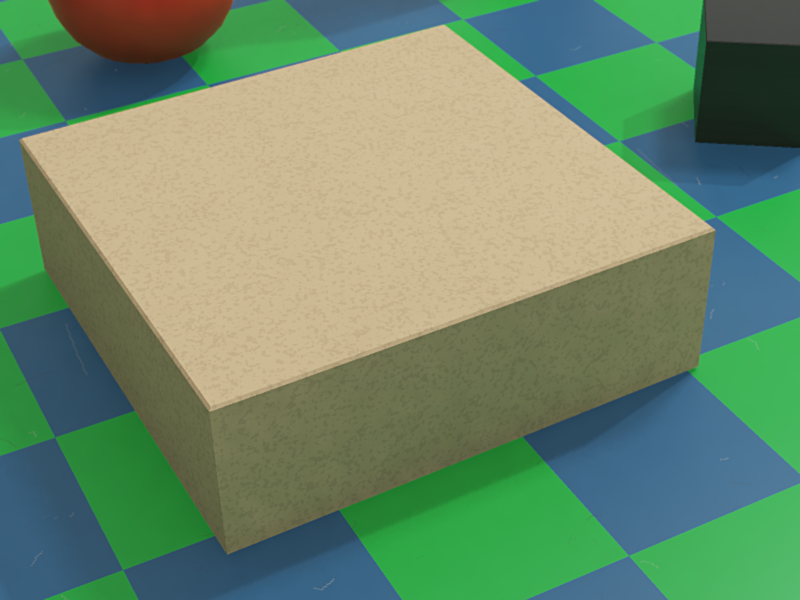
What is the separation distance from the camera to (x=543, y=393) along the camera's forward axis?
0.42 m

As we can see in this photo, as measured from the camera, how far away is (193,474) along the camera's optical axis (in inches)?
15.79

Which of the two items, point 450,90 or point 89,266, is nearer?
point 89,266

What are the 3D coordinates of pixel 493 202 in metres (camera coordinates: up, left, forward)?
(0.028, -0.027, 0.437)

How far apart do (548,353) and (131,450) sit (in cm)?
12.2

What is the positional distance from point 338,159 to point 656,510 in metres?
0.14

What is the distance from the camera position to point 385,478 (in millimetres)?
410

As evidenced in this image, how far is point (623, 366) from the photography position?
1.431 feet

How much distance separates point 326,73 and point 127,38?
4.73 inches

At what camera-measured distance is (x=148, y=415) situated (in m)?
0.43

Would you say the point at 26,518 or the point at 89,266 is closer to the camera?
the point at 26,518

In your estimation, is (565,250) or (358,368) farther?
(565,250)

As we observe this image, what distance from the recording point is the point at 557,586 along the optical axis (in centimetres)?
38.5

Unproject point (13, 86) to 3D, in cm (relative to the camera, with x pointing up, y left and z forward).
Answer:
(8.6, 15.6, 60.7)

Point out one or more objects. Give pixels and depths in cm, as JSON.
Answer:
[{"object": "box", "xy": [360, 273], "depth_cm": 41.0}]

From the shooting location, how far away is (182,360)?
1.249 feet

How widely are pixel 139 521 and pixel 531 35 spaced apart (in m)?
0.31

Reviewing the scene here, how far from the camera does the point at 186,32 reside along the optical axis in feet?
1.94
